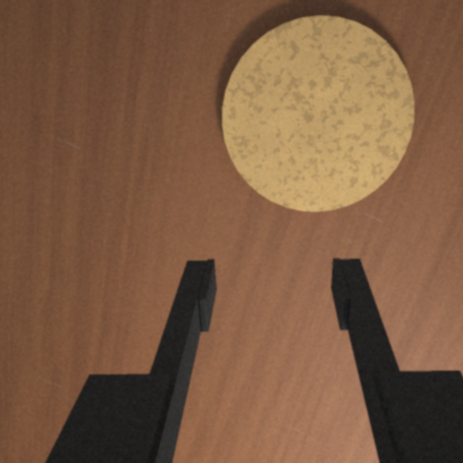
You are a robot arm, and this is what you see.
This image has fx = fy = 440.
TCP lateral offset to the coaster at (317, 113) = right by 2 cm
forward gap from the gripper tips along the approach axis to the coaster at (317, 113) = 9 cm
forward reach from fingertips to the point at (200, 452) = 8 cm
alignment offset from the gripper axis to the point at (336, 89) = right by 3 cm; up by 4 cm
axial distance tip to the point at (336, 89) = 9 cm
